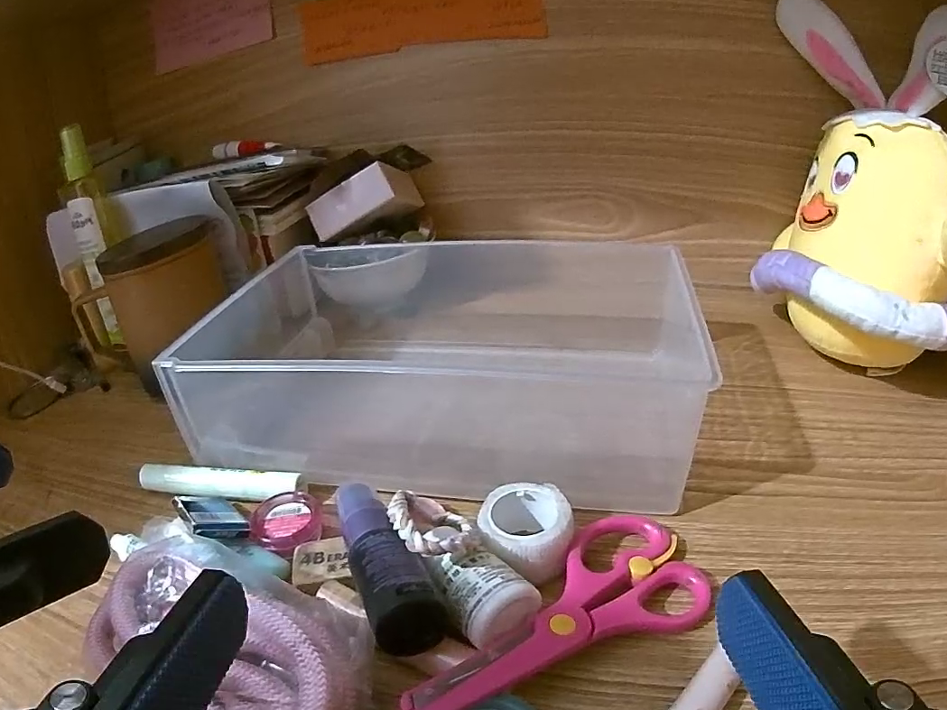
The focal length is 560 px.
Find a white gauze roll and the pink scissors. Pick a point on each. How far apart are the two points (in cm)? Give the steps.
White gauze roll: at (524, 520), depth ≈ 22.1 cm
Pink scissors: at (598, 605), depth ≈ 19.6 cm
Gap across the image ≈ 3.9 cm
Depth gap = 22.1 − 19.6 = 2.5 cm
Distance = √(gap across the image² + depth gap²) = √(3.9² + 2.5²) = 4.6 cm
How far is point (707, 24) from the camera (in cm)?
31.7
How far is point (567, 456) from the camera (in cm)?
23.1
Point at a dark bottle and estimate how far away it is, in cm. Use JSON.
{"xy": [408, 618], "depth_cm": 16.8}
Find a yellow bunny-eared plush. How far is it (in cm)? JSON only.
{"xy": [885, 211], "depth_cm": 24.3}
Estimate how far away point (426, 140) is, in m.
0.426
